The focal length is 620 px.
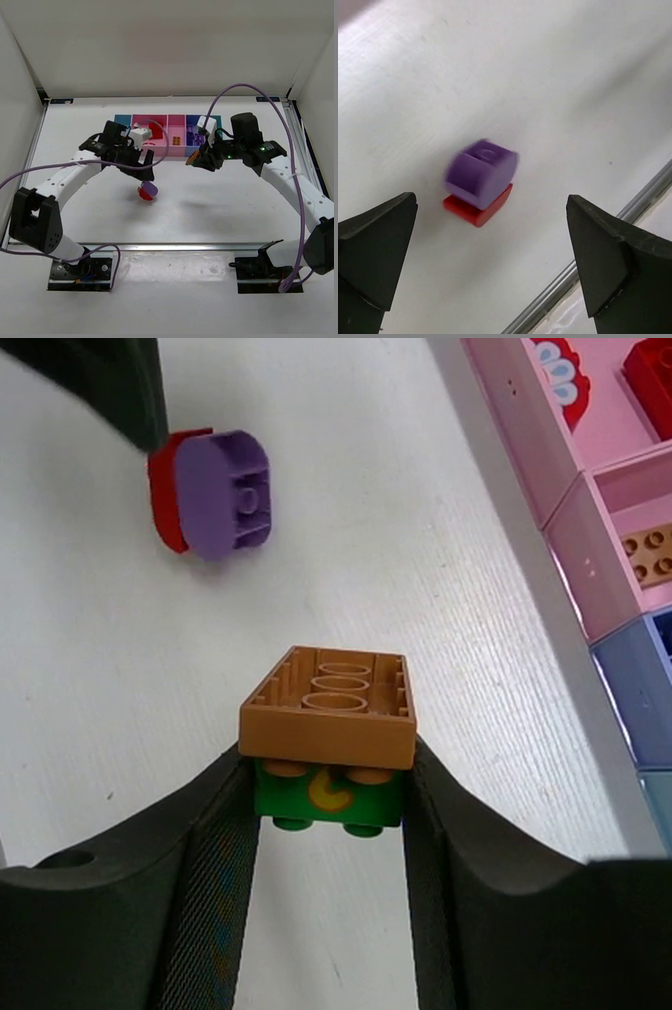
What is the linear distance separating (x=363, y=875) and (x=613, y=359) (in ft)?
1.137

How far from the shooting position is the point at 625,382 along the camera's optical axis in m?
0.373

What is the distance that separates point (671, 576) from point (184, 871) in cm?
34.6

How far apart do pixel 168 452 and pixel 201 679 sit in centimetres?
12.5

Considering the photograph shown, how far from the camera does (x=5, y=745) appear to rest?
36.3cm

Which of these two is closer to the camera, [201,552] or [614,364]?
[201,552]

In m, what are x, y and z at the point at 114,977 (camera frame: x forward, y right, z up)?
(0.059, -0.021, -0.029)

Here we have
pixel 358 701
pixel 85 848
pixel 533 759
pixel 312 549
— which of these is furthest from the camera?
pixel 312 549

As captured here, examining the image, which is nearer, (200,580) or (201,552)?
(201,552)

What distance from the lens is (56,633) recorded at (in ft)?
1.222

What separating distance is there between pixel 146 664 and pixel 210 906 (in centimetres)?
29.2

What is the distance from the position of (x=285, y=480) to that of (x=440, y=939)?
0.341 m

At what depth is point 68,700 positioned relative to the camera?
0.365 metres

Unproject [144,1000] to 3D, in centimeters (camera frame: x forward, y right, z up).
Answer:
(6.7, -2.1, -3.5)

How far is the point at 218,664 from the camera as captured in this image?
0.363m

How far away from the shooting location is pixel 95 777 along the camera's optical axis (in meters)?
0.357

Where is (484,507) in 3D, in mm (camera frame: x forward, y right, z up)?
(369, 90, 100)

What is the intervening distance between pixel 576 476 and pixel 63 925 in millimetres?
307

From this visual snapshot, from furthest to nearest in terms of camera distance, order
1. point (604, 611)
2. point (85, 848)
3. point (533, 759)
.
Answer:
point (533, 759)
point (604, 611)
point (85, 848)

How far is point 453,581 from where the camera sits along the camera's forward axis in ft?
1.190

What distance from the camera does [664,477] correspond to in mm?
329

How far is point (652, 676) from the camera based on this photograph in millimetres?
288

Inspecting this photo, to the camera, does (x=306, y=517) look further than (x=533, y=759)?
Yes
